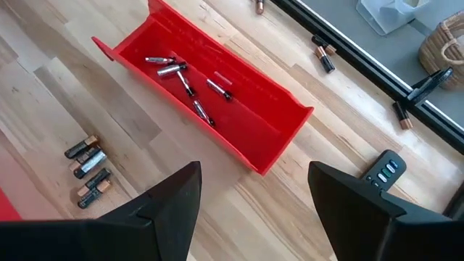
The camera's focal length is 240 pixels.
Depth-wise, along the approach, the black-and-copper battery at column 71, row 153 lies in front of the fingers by 212 millimetres.
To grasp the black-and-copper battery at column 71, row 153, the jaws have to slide left.
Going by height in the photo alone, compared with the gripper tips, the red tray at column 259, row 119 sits higher.
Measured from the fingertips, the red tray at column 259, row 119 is 275 millimetres away.
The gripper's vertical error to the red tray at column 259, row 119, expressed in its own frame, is 62 millimetres down.
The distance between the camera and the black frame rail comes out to 377 millimetres.
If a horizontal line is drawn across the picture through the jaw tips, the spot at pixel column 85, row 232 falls below it.
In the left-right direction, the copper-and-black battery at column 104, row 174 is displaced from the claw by 204 millimetres to the left.
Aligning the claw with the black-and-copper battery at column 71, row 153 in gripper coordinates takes 253 millimetres to the left and 96 millimetres down.
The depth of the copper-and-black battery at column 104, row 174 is 340 millimetres.
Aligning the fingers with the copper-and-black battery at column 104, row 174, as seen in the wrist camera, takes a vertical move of 123 millimetres down.
